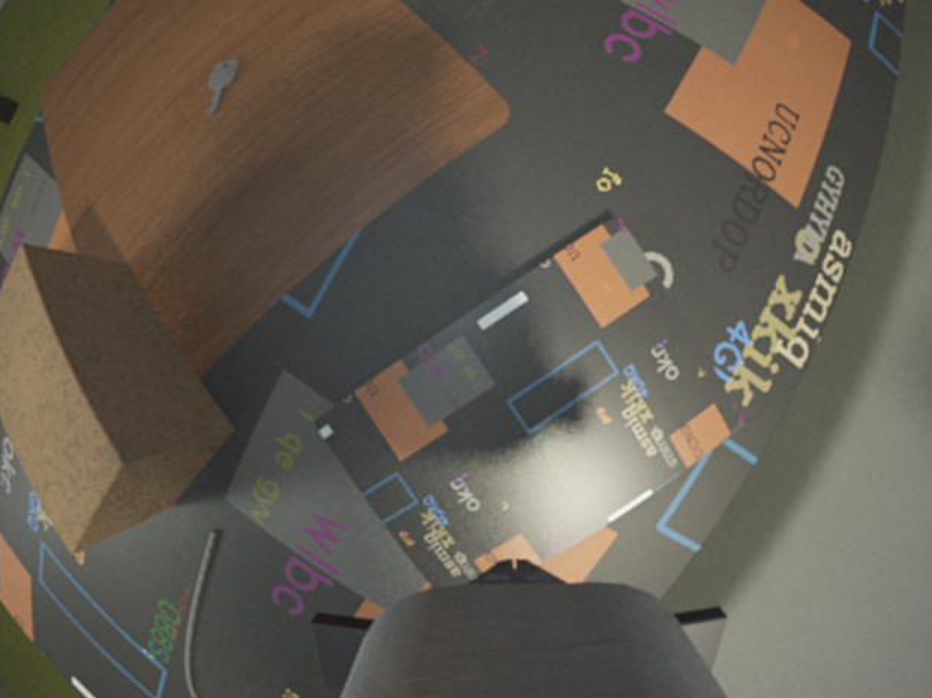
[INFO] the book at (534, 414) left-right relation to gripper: right
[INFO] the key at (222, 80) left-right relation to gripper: left
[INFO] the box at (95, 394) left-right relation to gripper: left
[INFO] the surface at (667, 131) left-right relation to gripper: right
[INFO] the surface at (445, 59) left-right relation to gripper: left
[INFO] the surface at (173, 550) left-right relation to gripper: left
